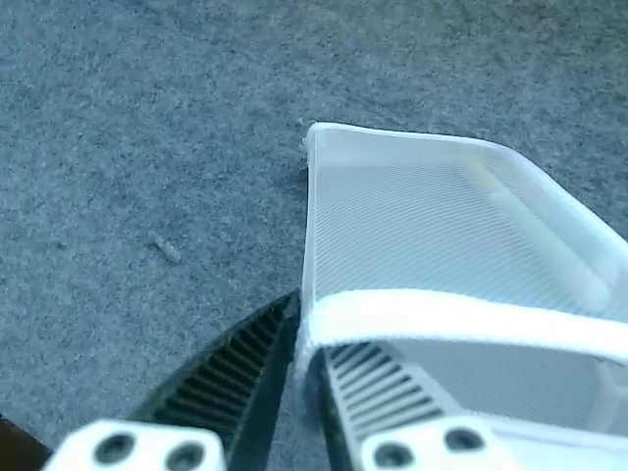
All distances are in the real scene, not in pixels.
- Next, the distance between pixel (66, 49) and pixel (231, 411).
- ~360 mm
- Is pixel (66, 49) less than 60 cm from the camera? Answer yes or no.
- yes
